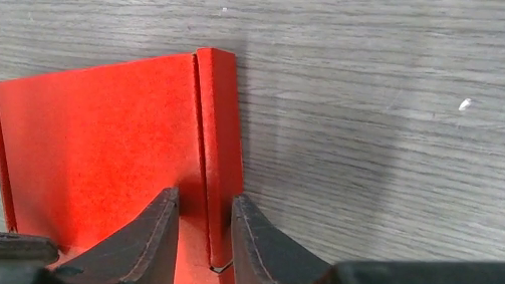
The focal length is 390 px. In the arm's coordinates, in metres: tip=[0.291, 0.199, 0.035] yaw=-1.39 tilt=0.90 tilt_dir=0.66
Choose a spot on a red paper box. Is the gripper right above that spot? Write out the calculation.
Red paper box: at (90, 142)
Going straight down, the gripper lands at: (204, 199)
Gap right in the image ~ -0.054 m
Gap up in the image ~ 0.020 m
Image right, in the arm's axes = (cos(yaw), sin(yaw)) = (cos(-1.39), sin(-1.39)) = (0.180, -0.984)
Image up, in the arm's axes = (-sin(yaw), cos(yaw)) = (0.984, 0.180)
Move = gap right * image right + gap up * image up = -0.054 * (0.180, -0.984) + 0.020 * (0.984, 0.180) = (0.010, 0.057) m
New position = tip + move = (0.291, 0.199) + (0.010, 0.057) = (0.301, 0.256) m
Distance to move = sqrt(0.010**2 + 0.057**2) = 0.058 m
Lined up (within 0.02 m)? 0.058 >= 0.02, so no
